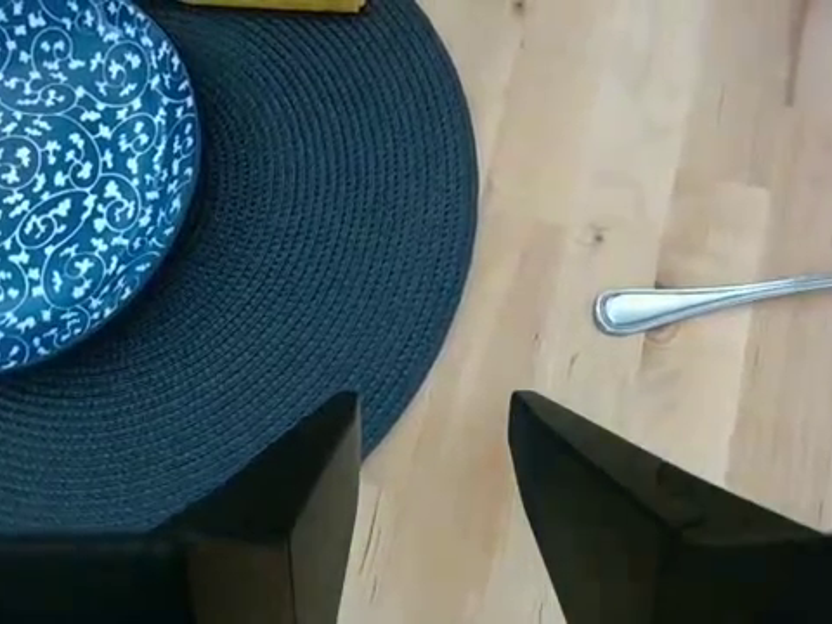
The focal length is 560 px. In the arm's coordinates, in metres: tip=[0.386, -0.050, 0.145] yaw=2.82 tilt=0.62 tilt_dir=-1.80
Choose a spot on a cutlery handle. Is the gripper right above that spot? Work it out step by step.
Cutlery handle: pixel (633, 311)
Spot straight below the gripper: (427, 441)
Offset right in the picture ≈ 0.094 m
Offset up in the picture ≈ 0.057 m
Picture right, in the arm's axes = (cos(yaw), sin(yaw)) = (cos(2.82), sin(2.82)) = (-0.949, 0.316)
Picture up, in the arm's axes = (-sin(yaw), cos(yaw)) = (-0.316, -0.949)
Move = offset right × picture right + offset up × picture up = 0.094 × (-0.949, 0.316) + 0.057 × (-0.316, -0.949) = (-0.107, -0.024) m
Target = tip + move = (0.386, -0.050) + (-0.107, -0.024) = (0.279, -0.074) m
Length of the move = √((-0.107)² + (-0.024)²) = 0.110 m
Lined up (within 0.02 m)? 0.110 ≥ 0.02, so no
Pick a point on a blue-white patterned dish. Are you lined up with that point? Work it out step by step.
Blue-white patterned dish: pixel (14, 129)
Spot straight below the gripper: (427, 441)
Offset right in the picture ≈ -0.215 m
Offset up in the picture ≈ 0.160 m
Picture right, in the arm's axes = (cos(yaw), sin(yaw)) = (cos(2.82), sin(2.82)) = (-0.949, 0.316)
Picture up, in the arm's axes = (-sin(yaw), cos(yaw)) = (-0.316, -0.949)
Move = offset right × picture right + offset up × picture up = -0.215 × (-0.949, 0.316) + 0.160 × (-0.316, -0.949) = (0.153, -0.220) m
Target = tip + move = (0.386, -0.050) + (0.153, -0.220) = (0.539, -0.270) m
Length of the move = √(0.153² + (-0.220)²) = 0.268 m
Lined up (within 0.02 m)? 0.268 ≥ 0.02, so no
